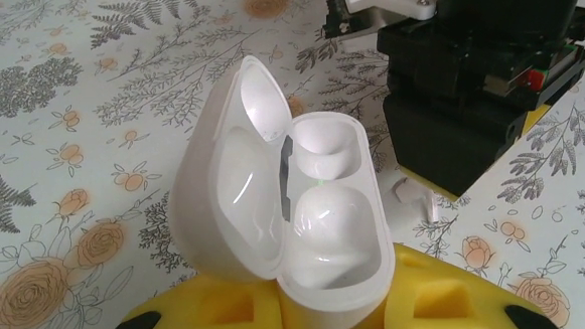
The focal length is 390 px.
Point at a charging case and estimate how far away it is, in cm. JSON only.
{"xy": [275, 200], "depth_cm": 7.4}
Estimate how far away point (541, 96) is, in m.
0.15
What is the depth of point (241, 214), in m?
0.06
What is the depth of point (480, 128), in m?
0.17
